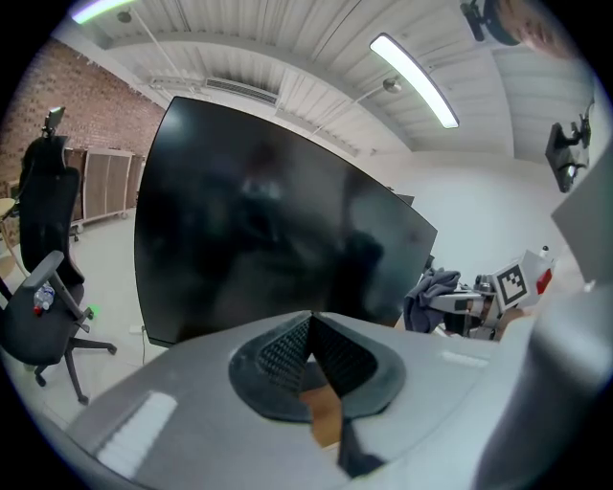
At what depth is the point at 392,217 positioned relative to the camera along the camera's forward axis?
253 millimetres

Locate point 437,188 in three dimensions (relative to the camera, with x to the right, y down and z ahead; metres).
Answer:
(1.922, -0.822, 1.652)

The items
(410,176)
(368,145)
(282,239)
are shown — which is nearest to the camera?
(282,239)

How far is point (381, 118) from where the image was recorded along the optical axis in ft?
5.406

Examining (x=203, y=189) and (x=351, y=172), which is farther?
(x=351, y=172)

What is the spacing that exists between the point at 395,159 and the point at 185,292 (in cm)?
345.7

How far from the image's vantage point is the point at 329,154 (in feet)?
0.590

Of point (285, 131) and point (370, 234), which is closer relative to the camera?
point (285, 131)

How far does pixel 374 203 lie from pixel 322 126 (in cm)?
348.9

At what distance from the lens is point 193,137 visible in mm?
111

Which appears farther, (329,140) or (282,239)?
(329,140)

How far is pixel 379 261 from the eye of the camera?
0.268 meters

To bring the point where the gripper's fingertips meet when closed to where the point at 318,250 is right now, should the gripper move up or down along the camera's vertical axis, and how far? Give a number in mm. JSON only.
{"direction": "up", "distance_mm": 43}

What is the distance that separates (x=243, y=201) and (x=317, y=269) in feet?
0.454

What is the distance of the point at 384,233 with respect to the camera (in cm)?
25.5

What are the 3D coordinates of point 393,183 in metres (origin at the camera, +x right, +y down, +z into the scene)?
(1.624, -1.143, 2.411)

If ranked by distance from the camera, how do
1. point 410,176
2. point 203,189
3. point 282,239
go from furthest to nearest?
1. point 410,176
2. point 282,239
3. point 203,189

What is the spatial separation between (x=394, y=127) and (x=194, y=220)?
289.0 centimetres

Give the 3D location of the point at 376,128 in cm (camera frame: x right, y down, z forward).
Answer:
(130.0, -215.7, 215.2)

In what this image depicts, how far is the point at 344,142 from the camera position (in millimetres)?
3266

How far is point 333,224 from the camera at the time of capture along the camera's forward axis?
0.208 m

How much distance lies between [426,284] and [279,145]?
1.058 feet

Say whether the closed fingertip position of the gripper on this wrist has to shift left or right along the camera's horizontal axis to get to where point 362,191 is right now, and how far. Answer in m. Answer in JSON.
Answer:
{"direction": "right", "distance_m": 0.078}

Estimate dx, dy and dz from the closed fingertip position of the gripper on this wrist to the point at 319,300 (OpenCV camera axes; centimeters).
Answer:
(1.2, 4.3, 12.5)

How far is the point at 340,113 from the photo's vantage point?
2.118 metres

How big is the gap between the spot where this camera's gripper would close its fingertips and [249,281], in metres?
0.109

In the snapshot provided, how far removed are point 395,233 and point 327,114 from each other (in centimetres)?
325.3
